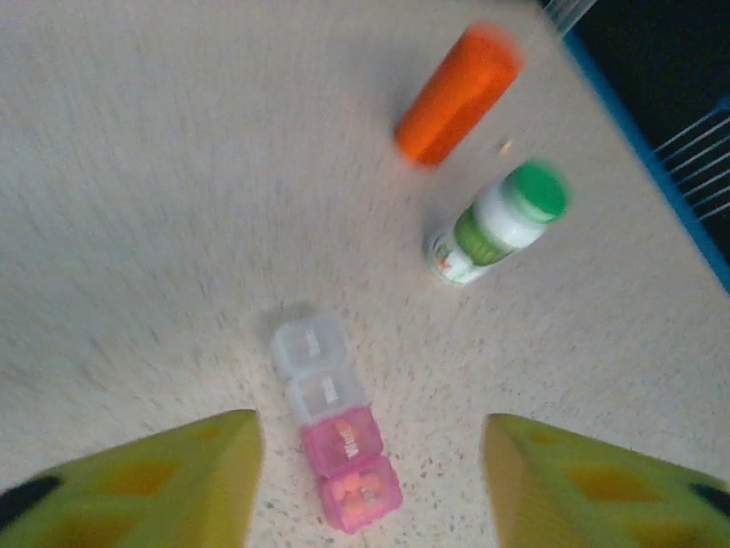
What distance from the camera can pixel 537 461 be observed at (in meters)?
0.07

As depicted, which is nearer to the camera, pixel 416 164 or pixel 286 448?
pixel 286 448

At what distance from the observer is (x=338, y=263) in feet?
1.03

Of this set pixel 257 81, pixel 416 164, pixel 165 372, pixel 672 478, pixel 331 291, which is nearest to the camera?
pixel 672 478

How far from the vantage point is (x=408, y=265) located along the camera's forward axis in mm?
340

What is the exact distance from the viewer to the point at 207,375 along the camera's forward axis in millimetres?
246

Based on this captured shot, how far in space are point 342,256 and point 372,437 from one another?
12.6 cm

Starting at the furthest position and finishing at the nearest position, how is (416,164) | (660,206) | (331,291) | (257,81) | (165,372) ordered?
1. (660,206)
2. (416,164)
3. (257,81)
4. (331,291)
5. (165,372)

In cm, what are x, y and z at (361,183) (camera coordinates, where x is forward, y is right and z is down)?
(35.4, -0.3, -7.2)

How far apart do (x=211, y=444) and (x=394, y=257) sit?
0.27 meters

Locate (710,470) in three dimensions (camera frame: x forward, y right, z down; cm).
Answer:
(38.5, 30.2, 17.3)

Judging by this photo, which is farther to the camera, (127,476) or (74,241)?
(74,241)

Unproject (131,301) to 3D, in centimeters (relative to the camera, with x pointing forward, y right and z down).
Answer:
(24.5, -13.0, 1.6)

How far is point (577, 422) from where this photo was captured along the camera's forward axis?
1.130 feet

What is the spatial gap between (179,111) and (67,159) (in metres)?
0.08

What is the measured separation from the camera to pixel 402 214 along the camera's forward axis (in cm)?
35.8

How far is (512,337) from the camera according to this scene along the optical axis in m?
0.35

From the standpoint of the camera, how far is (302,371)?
25.3 centimetres

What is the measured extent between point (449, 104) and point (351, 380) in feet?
0.71

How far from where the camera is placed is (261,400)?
253 mm

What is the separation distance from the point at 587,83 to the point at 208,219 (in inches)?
22.36

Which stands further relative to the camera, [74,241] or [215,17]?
[215,17]

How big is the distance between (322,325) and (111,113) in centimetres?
19.5
